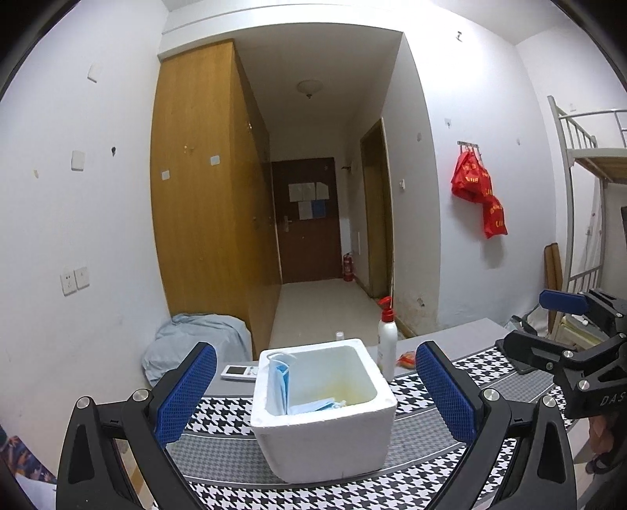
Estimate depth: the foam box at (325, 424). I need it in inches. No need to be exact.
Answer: The depth is 9 inches.
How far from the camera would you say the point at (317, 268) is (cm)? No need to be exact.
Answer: Estimated at 409 centimetres.
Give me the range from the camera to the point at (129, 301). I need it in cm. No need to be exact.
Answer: That's 103 centimetres.
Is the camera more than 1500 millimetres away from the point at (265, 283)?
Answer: yes
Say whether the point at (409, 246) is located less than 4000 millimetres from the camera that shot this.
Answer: yes
